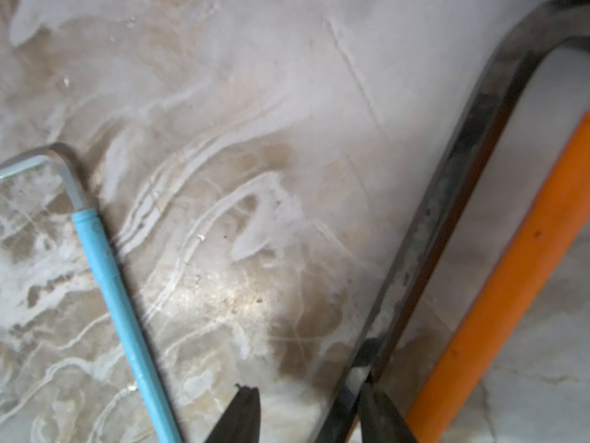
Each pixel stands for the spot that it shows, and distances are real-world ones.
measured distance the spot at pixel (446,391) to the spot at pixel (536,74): 8.4 centimeters.
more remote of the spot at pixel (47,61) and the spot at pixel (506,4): The spot at pixel (47,61).
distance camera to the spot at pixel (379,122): 8.8 centimeters.
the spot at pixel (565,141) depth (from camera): 8.0 centimeters.
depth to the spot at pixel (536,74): 7.8 centimeters.
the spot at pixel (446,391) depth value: 8.4 centimeters.
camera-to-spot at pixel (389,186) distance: 9.0 centimeters.
